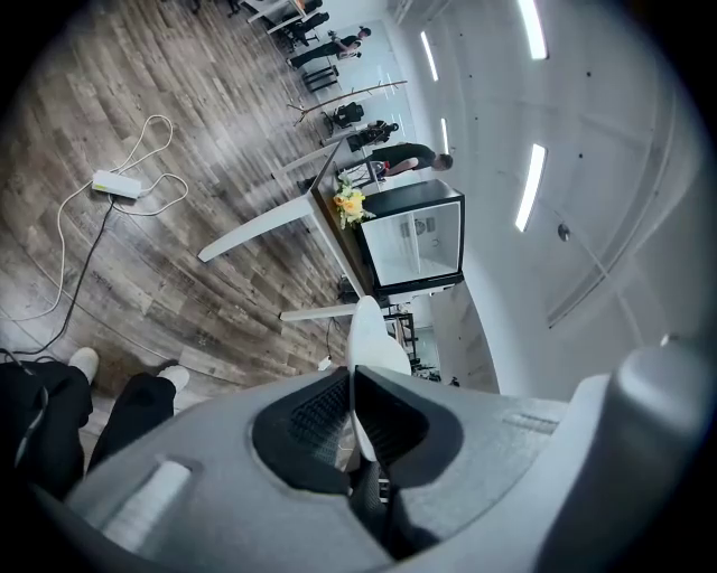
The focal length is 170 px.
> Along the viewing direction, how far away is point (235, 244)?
0.620 m
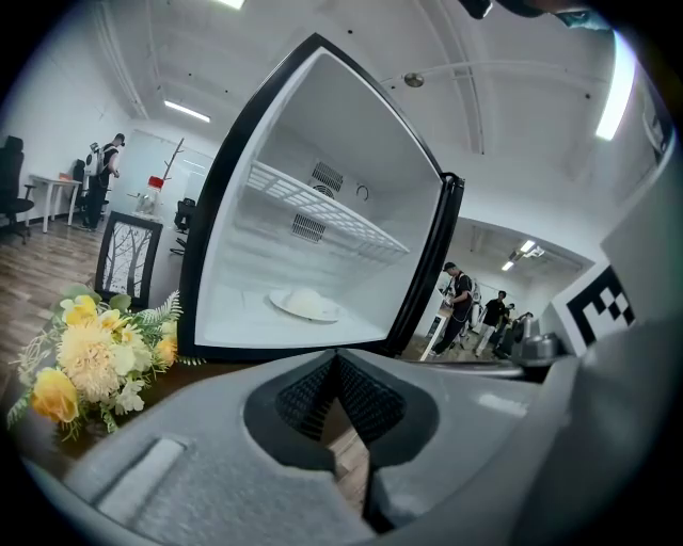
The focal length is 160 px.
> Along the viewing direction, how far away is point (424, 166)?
0.303 m
